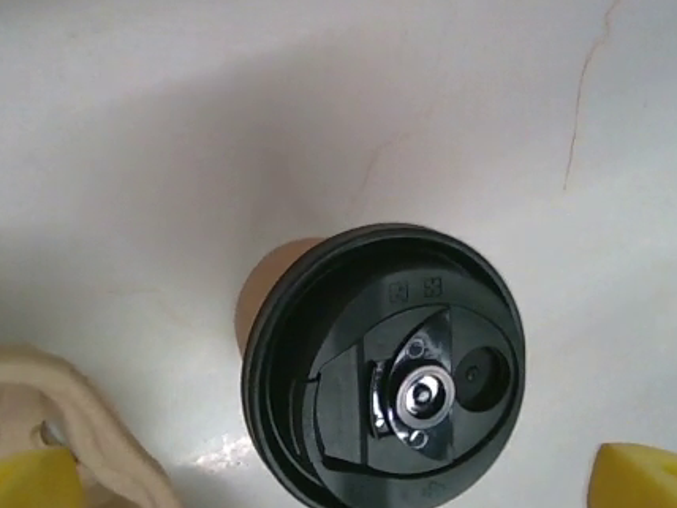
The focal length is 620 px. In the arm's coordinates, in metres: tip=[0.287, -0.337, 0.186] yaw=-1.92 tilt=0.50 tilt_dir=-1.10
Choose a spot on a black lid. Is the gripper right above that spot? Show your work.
Black lid: at (383, 369)
Spot straight below the gripper: (187, 300)
Offset right in the image ≈ 0.038 m
Offset up in the image ≈ -0.004 m
Image right, in the arm's axes = (cos(yaw), sin(yaw)) = (cos(-1.92), sin(-1.92)) = (-0.342, -0.940)
Image up, in the arm's axes = (-sin(yaw), cos(yaw)) = (0.940, -0.342)
Move = offset right × image right + offset up × image up = 0.038 × (-0.342, -0.940) + (-0.004) × (0.940, -0.342) = (-0.017, -0.034) m
Target = tip + move = (0.287, -0.337) + (-0.017, -0.034) = (0.270, -0.371) m
Distance to move = √((-0.017)² + (-0.034)²) = 0.038 m
Lined up (within 0.02 m)? 0.038 ≥ 0.02, so no
